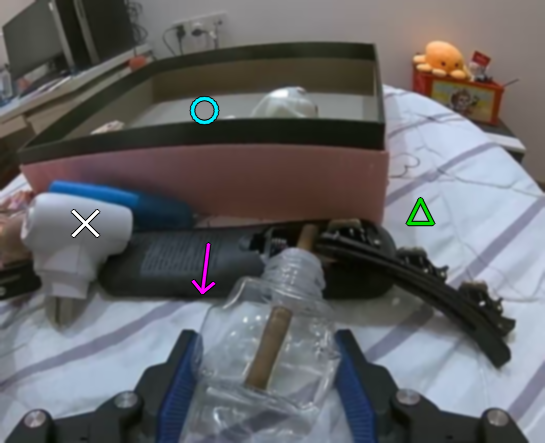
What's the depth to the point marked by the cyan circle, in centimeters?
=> 31.9 centimeters.
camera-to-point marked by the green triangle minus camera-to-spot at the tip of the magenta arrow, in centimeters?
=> 2.8 centimeters.
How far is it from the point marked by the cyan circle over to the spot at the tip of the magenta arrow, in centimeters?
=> 23.9 centimeters.
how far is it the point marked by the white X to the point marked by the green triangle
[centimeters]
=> 17.3 centimeters.
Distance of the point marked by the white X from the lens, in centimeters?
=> 13.6 centimeters.
